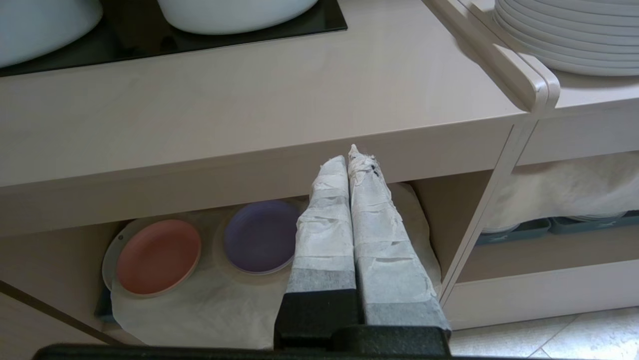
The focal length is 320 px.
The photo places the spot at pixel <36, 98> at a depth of 47 centimetres.
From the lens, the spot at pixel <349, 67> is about 44 centimetres away.
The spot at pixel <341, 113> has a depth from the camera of 37 centimetres.
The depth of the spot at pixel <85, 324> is 67 centimetres.
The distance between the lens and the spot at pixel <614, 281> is 81 centimetres.
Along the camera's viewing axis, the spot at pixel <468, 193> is 52 centimetres out.
